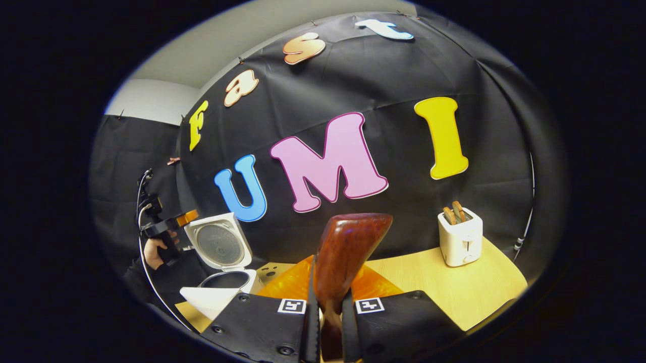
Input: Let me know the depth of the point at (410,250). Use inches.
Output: roughly 21.5 inches
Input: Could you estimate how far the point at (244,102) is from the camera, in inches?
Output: roughly 22.8 inches
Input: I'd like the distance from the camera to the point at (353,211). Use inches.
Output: roughly 21.9 inches
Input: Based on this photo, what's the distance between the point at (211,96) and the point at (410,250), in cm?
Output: roughly 137.1 centimeters
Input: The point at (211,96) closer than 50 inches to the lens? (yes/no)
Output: yes
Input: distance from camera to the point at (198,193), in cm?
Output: roughly 78.1 centimeters
